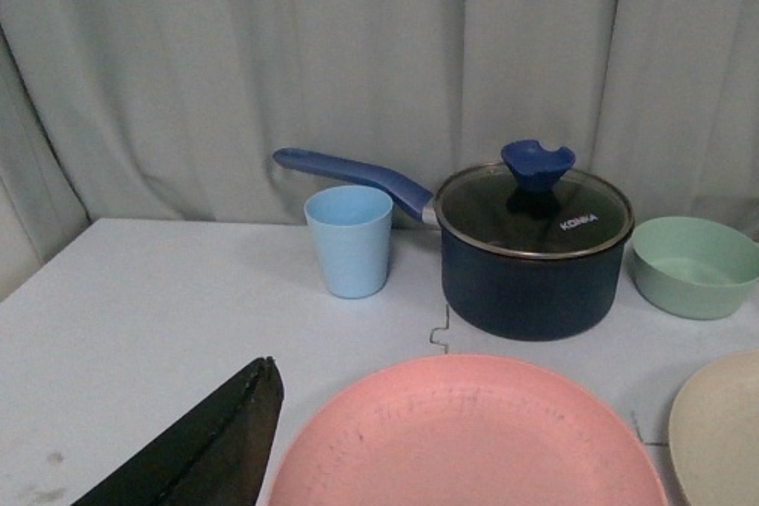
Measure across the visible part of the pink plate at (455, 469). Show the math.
Real size ≈ 22.5 cm
Opposite edges: (277, 471), (654, 471)
Size in the image = 654 - 277 = 377 px
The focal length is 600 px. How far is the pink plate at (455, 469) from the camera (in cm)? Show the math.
Distance from the camera = focal length * real size / size in the image = 600 * 22.5 / 377 = 35.8 cm
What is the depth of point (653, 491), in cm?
34.4
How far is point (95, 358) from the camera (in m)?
0.482
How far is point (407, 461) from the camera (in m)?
0.393
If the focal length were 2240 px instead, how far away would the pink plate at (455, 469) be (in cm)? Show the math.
Distance from the camera = focal length * real size / size in the image = 2240 * 22.5 / 377 = 133.7 cm
